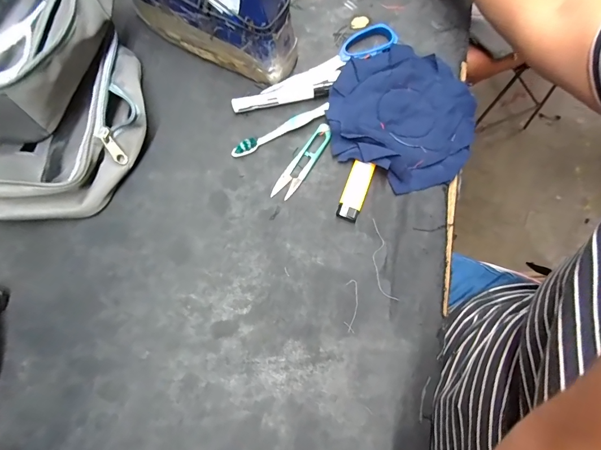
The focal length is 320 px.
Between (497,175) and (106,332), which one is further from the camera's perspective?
(497,175)

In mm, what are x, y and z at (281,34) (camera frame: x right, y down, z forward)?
(-20, -204, 346)

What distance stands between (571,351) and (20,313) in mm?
474

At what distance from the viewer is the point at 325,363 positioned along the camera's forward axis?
0.327 meters

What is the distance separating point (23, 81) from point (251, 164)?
0.213 m

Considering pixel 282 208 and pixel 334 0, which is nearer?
pixel 282 208

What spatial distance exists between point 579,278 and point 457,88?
0.899ft

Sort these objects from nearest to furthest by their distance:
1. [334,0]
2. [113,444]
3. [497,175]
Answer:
[113,444], [334,0], [497,175]

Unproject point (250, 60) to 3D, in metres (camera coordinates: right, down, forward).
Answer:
(-0.056, -0.186, 0.365)

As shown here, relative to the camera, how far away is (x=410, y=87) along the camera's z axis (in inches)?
15.01

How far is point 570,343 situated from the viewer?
0.631 ft

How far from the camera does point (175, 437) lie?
1.024 ft

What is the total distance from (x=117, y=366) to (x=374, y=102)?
1.298ft

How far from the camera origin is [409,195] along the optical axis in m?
0.366

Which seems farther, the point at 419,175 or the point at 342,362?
the point at 419,175

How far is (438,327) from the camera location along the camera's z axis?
335 millimetres

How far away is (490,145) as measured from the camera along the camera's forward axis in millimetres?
1307

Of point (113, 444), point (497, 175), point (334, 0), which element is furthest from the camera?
point (497, 175)

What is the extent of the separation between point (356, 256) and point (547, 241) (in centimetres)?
117.1

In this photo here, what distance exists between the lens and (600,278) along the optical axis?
19.3cm

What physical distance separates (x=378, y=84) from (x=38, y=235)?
418 millimetres

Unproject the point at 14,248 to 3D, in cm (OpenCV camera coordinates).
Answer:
(-30.9, 2.5, 35.1)

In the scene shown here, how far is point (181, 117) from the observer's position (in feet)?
1.259
